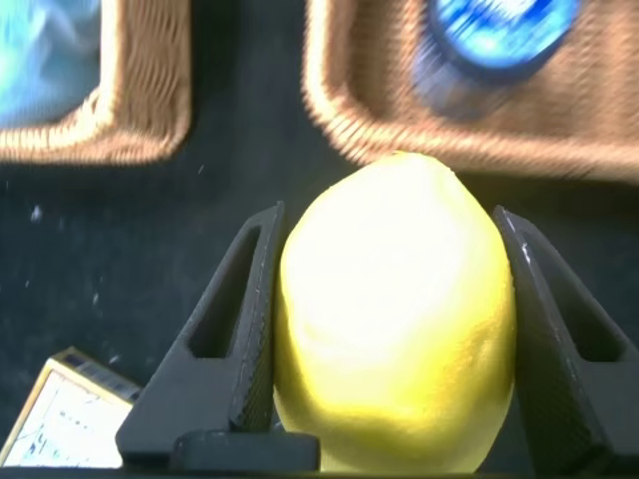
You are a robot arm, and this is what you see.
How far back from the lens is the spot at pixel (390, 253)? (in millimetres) 94 mm
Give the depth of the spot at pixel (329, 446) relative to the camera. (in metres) 0.096 m
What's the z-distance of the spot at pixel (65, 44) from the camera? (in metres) 0.178 m
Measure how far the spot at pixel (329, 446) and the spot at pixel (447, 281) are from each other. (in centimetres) 4.6 cm
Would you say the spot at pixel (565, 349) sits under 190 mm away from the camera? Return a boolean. True
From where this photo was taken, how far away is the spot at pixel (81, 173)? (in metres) 0.240 m
